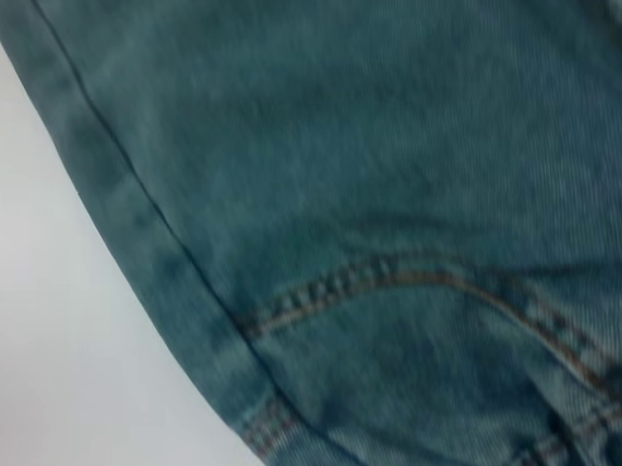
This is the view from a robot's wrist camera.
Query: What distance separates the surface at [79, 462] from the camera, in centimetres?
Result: 25.8 centimetres
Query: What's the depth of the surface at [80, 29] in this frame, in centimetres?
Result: 28.7 centimetres
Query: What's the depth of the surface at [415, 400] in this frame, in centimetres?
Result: 22.6 centimetres
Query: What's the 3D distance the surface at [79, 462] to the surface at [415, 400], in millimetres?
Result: 118 millimetres
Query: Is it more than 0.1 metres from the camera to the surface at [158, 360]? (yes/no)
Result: yes
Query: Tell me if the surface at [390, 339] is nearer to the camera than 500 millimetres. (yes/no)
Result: yes
